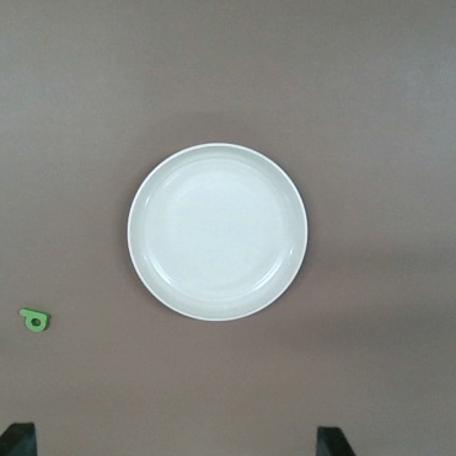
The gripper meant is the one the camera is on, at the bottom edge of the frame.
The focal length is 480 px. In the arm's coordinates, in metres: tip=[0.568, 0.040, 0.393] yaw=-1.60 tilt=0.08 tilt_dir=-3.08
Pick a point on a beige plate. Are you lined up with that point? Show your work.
Beige plate: at (216, 231)
Spot straight below the gripper: (196, 250)
Gap right in the picture ≈ 0.023 m
Gap up in the picture ≈ 0.022 m
Picture right, in the arm's axes = (cos(yaw), sin(yaw)) = (cos(-1.60), sin(-1.60)) = (-0.029, -1.000)
Picture up, in the arm's axes = (-sin(yaw), cos(yaw)) = (1.000, -0.029)
Move = gap right × picture right + gap up × picture up = 0.023 × (-0.029, -1.000) + 0.022 × (1.000, -0.029) = (0.021, -0.024) m
New position = tip + move = (0.568, 0.040) + (0.021, -0.024) = (0.589, 0.016) m
Length of the move = √(0.021² + (-0.024)²) = 0.032 m
Lined up (within 0.02 m)? 0.032 ≥ 0.02, so no
